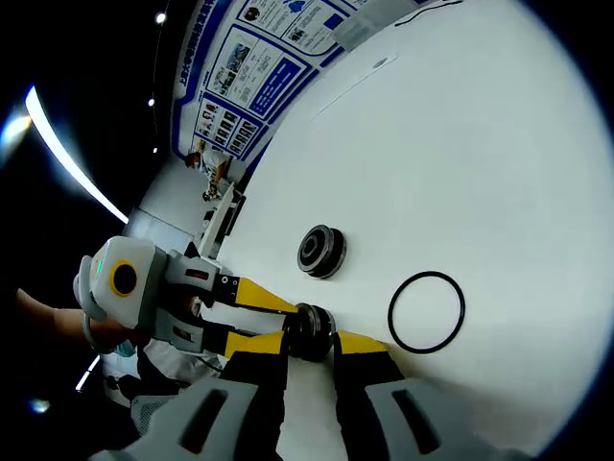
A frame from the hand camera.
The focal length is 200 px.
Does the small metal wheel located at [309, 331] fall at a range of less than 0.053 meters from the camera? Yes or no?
no
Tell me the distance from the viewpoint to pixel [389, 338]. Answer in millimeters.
~96 millimeters
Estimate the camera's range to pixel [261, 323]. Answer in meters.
~0.219 meters
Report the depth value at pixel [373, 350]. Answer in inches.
~3.4 inches
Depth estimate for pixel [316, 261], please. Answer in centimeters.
~15.0 centimeters
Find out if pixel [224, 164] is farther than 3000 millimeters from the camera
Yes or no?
no
